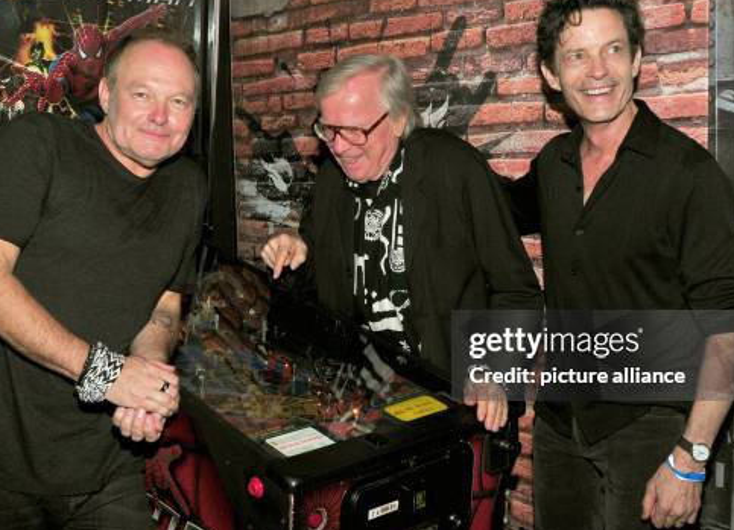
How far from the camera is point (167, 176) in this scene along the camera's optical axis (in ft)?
6.08

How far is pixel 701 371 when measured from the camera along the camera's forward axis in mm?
1619

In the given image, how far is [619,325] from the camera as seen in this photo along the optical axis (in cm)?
178

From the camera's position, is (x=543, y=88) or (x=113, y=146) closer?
(x=113, y=146)

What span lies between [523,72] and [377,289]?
0.96 meters

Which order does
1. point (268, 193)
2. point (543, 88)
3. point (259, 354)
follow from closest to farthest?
1. point (259, 354)
2. point (543, 88)
3. point (268, 193)

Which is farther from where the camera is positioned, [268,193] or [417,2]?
[268,193]

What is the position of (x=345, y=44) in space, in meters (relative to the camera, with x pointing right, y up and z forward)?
(-0.09, 0.93, 3.01)

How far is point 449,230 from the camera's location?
2.01 meters

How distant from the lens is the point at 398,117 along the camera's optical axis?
206 centimetres

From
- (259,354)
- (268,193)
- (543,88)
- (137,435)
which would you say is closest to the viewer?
(137,435)

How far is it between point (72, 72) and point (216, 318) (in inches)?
40.3

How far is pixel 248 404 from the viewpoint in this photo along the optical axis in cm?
167

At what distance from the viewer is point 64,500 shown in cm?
175

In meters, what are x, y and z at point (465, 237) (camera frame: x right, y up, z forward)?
(0.28, 0.08, 2.01)

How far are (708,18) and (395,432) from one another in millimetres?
1475

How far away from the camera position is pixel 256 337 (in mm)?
2064

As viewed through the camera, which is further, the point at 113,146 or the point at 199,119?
the point at 199,119

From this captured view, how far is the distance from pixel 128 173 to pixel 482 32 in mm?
1394

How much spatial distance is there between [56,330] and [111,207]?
0.33 meters

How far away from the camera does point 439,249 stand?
200cm

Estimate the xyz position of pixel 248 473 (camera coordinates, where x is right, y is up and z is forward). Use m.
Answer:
(-0.23, -0.40, 1.39)

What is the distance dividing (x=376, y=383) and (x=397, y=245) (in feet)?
1.47
